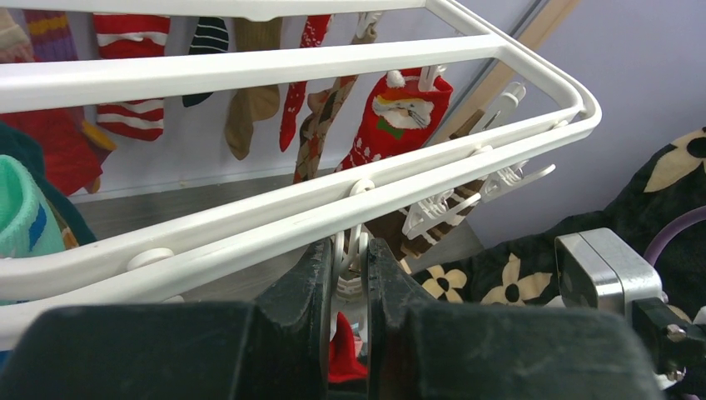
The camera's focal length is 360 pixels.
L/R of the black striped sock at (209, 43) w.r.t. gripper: left
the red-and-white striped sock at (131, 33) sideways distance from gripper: 22.7 cm left
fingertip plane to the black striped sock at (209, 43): 32.3 cm
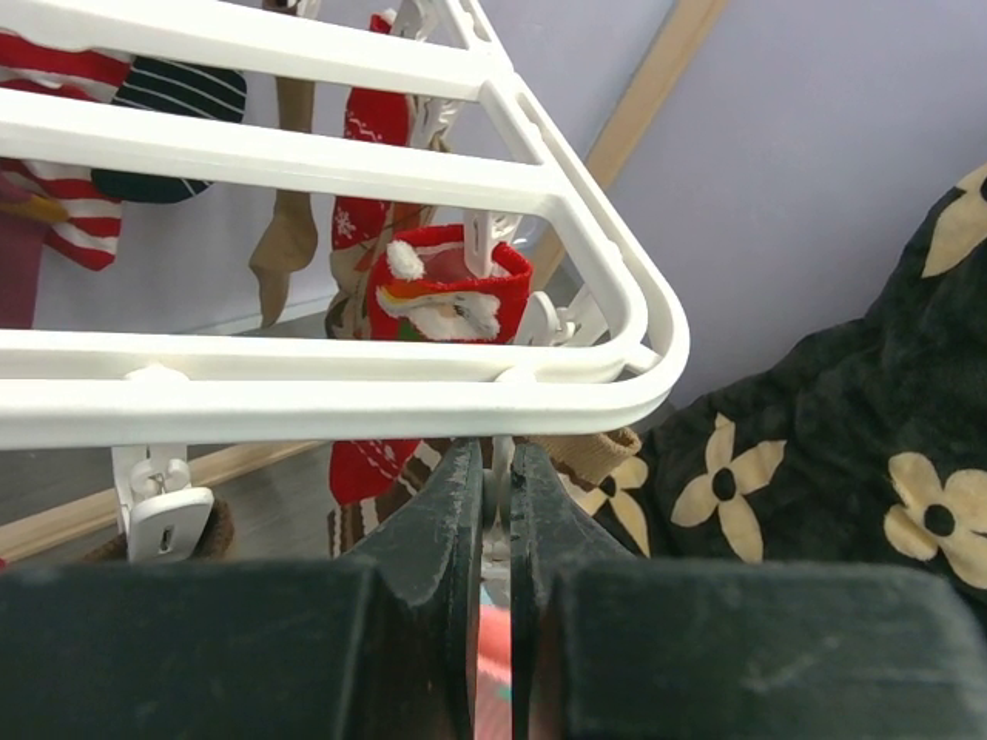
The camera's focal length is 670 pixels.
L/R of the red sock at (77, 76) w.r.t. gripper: left
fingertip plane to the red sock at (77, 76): 30.0 cm
